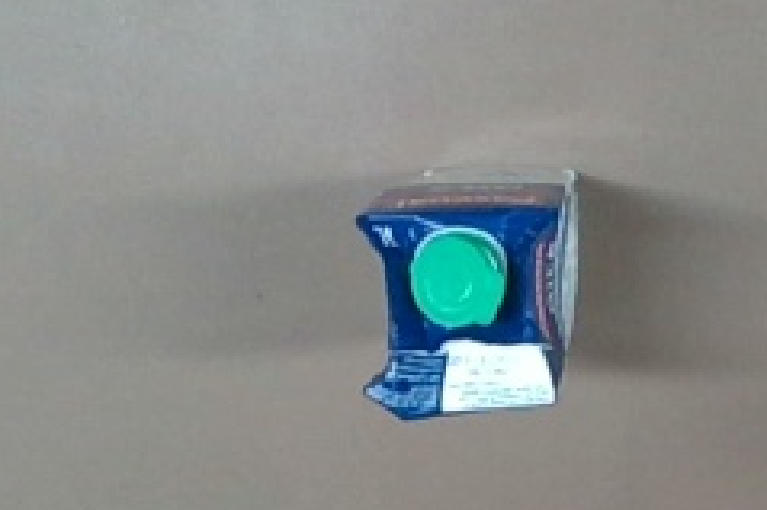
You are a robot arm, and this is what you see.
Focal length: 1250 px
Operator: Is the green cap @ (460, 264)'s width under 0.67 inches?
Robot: Nope
